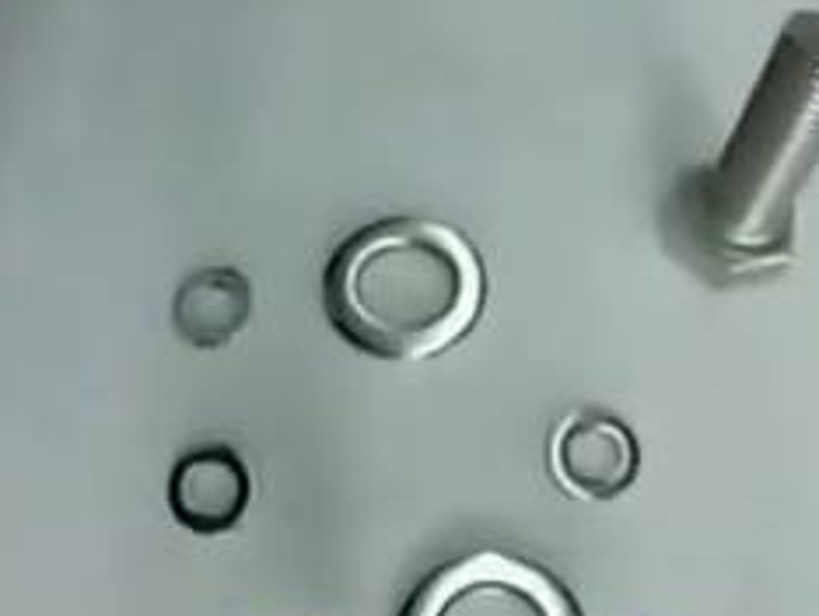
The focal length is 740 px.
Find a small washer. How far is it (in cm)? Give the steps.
Position in the image: (593, 425)
Edges: (595, 407), (595, 498)
Span in the image = 498 - 407 = 91 px
Real span ≈ 1.9 cm
Depth = focal length × real span / span in the image = 740 × 1.9 / 91 = 15.5 cm
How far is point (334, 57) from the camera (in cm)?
20.0
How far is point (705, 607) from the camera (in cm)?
12.9
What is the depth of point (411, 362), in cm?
15.4
